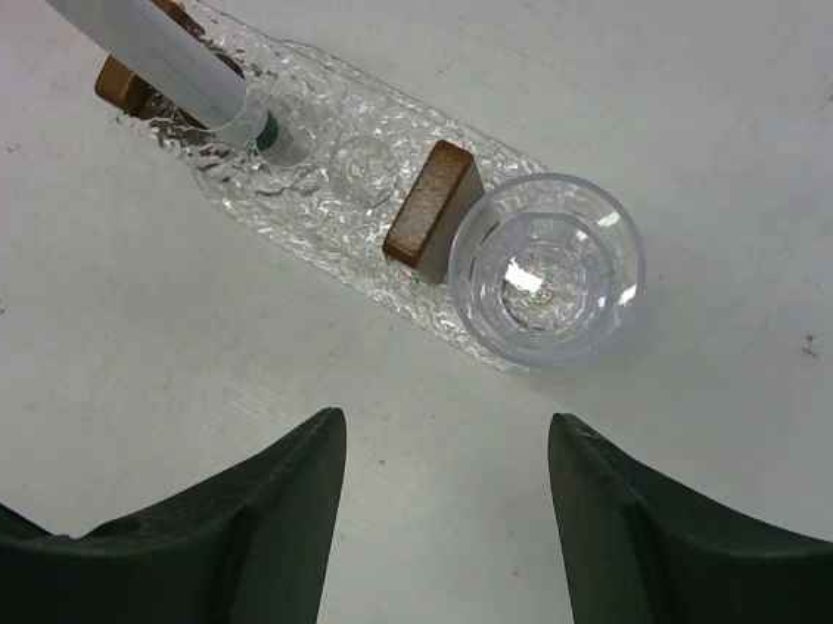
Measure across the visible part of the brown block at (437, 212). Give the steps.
Physical size ≈ 5.7 cm
Endpoints: (411, 265), (467, 152)
Size in the image = √((467 − 411)² + (265 − 152)²) = 126 px
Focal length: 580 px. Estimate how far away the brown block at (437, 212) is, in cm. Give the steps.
Distance = focal length × physical size ÷ size in the image = 580 × 5.7 ÷ 126 = 26.2 cm
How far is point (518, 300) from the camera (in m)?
0.262
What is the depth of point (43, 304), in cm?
38.1
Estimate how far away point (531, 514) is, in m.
0.338
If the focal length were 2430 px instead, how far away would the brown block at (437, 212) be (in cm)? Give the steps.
Distance = focal length × physical size ÷ size in the image = 2430 × 5.7 ÷ 126 = 109.9 cm
